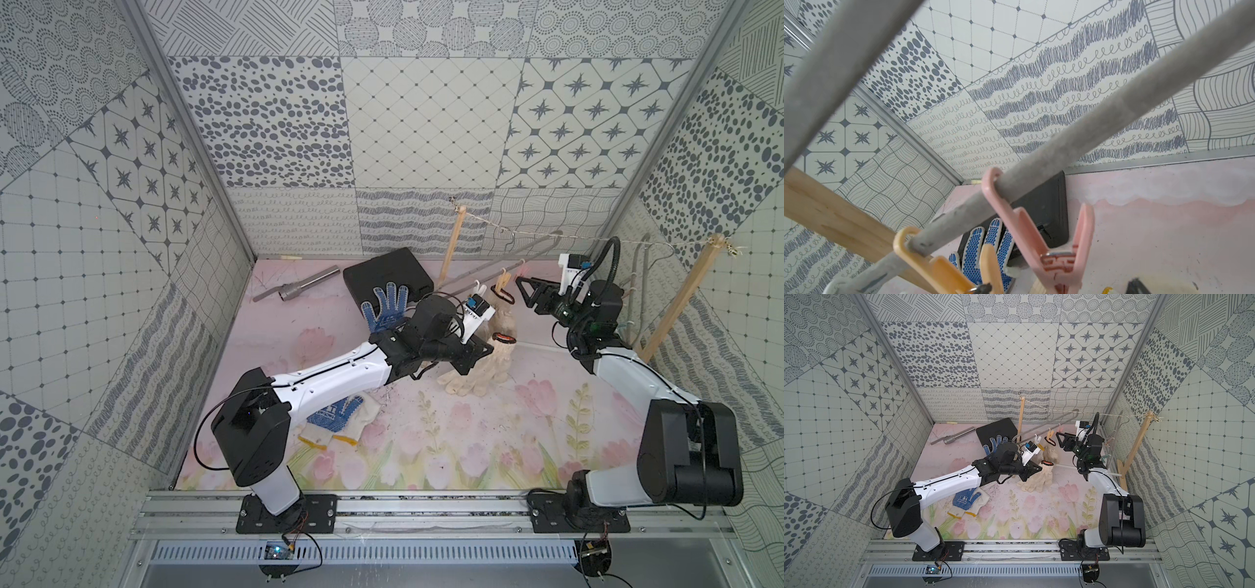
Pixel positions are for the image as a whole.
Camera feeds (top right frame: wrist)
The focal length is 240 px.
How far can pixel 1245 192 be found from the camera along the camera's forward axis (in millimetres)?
270

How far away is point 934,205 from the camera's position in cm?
91.6

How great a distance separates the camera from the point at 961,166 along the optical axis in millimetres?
892

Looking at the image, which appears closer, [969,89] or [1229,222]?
[1229,222]

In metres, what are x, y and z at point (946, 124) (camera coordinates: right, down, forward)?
(-0.204, -0.059, 0.739)

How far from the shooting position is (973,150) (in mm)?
773

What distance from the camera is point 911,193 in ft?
2.87

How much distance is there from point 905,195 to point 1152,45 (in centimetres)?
83.7

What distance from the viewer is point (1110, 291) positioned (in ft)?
0.95

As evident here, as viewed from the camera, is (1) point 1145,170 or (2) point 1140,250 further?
(1) point 1145,170

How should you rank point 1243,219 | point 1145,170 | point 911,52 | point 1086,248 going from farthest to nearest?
point 911,52, point 1145,170, point 1243,219, point 1086,248

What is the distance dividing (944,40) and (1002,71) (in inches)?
5.26

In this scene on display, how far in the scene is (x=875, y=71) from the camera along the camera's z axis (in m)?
0.73

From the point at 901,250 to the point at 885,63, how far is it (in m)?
0.68

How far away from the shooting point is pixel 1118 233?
13.92 inches

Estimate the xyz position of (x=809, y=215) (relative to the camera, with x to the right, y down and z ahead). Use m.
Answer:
(-0.167, 0.053, 0.218)

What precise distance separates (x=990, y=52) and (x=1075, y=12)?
188mm
